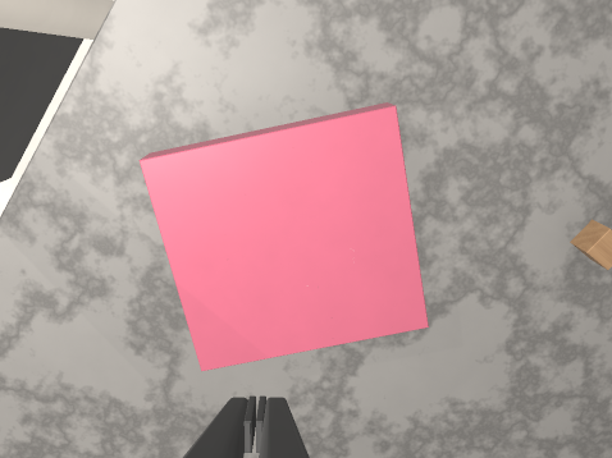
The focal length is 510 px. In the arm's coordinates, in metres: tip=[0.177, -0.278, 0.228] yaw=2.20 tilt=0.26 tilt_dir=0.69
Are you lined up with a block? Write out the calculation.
Block: pixel (597, 243)
Spot straight below the gripper: (271, 190)
Error right in the picture ≈ 0.291 m
Error up in the picture ≈ -0.055 m
Picture right, in the arm's axes = (cos(yaw), sin(yaw)) = (cos(2.20), sin(2.20)) = (-0.589, 0.808)
Picture up, in the arm's axes = (-sin(yaw), cos(yaw)) = (-0.808, -0.589)
Move = error right × picture right + error up × picture up = 0.291 × (-0.589, 0.808) + (-0.055) × (-0.808, -0.589) = (-0.127, 0.268) m
Goal = tip + move = (0.177, -0.278) + (-0.127, 0.268) = (0.050, -0.010) m
Length of the move = √((-0.127)² + 0.268²) = 0.297 m
Lined up (within 0.02 m)? 0.297 ≥ 0.02, so no
